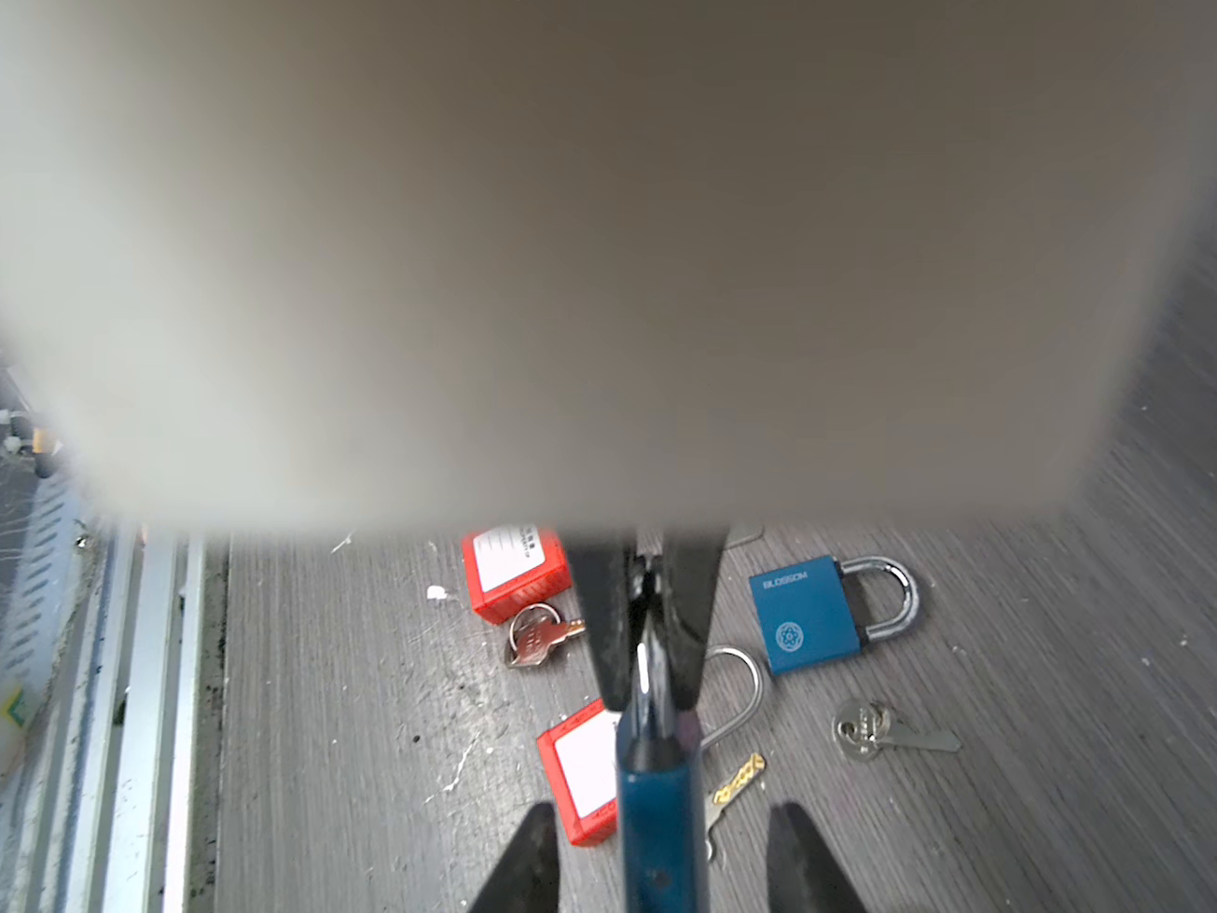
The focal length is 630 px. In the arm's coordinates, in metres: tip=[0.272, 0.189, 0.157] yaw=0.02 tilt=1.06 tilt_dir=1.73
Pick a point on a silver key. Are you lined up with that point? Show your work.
Silver key: at (892, 734)
Where the gripper would land if it went straight down: (672, 826)
Error right in the picture ≈ 0.048 m
Error up in the picture ≈ 0.036 m
Picture right, in the arm's axes = (cos(yaw), sin(yaw)) = (cos(0.02), sin(0.02)) = (1.000, 0.020)
Picture up, in the arm's axes = (-sin(yaw), cos(yaw)) = (-0.020, 1.000)
Move = error right * picture right + error up * picture up = 0.048 * (1.000, 0.020) + 0.036 * (-0.020, 1.000) = (0.047, 0.037) m
Target = tip + move = (0.272, 0.189) + (0.047, 0.037) = (0.319, 0.226) m
Length of the move = sqrt(0.047^2 + 0.037^2) = 0.060 m
Lined up (within 0.02 m)? 0.060 >= 0.02, so no
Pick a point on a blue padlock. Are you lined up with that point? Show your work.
Blue padlock: at (658, 823)
Where the gripper would land if it went straight down: (672, 826)
Error right in the picture ≈ -0.002 m
Error up in the picture ≈ 0.001 m
Picture right, in the arm's axes = (cos(yaw), sin(yaw)) = (cos(0.02), sin(0.02)) = (1.000, 0.020)
Picture up, in the arm's axes = (-sin(yaw), cos(yaw)) = (-0.020, 1.000)
Move = error right * picture right + error up * picture up = -0.002 * (1.000, 0.020) + 0.001 * (-0.020, 1.000) = (-0.002, 0.001) m
Target = tip + move = (0.272, 0.189) + (-0.002, 0.001) = (0.270, 0.190) m
Length of the move = sqrt((-0.002)^2 + 0.001^2) = 0.002 m
Lined up (within 0.02 m)? 0.002 < 0.02, so yes
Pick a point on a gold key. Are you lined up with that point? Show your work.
Gold key: at (738, 783)
Where the gripper would land if it went straight down: (672, 826)
Error right in the picture ≈ -0.009 m (measured parallel to the ground, though from here the point appears right of the landing spot)
Error up in the picture ≈ 0.024 m
Picture right, in the arm's axes = (cos(yaw), sin(yaw)) = (cos(0.02), sin(0.02)) = (1.000, 0.020)
Picture up, in the arm's axes = (-sin(yaw), cos(yaw)) = (-0.020, 1.000)
Move = error right * picture right + error up * picture up = -0.009 * (1.000, 0.020) + 0.024 * (-0.020, 1.000) = (-0.009, 0.024) m
Target = tip + move = (0.272, 0.189) + (-0.009, 0.024) = (0.263, 0.213) m
Length of the move = sqrt((-0.009)^2 + 0.024^2) = 0.026 m
Lined up (within 0.02 m)? 0.026 >= 0.02, so no
